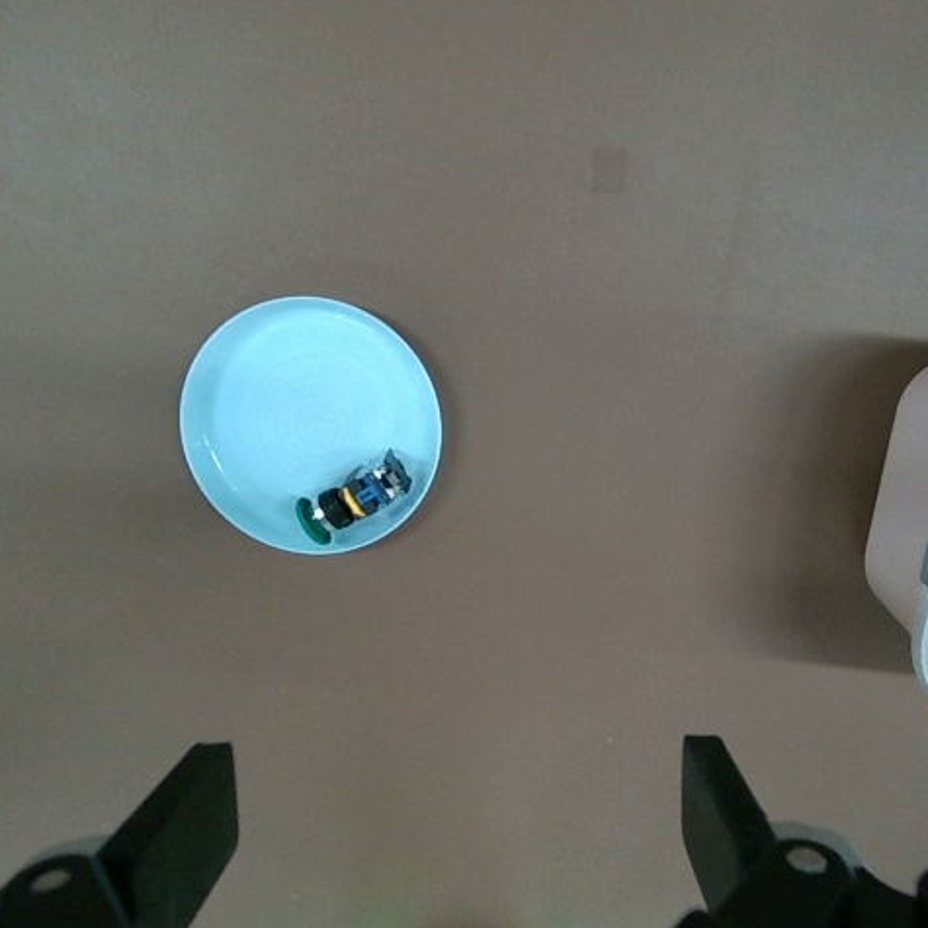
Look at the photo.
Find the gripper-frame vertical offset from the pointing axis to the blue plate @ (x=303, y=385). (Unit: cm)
8.7 centimeters up

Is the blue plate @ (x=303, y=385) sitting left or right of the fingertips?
left

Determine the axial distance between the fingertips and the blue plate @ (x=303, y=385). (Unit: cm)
38.5 centimeters

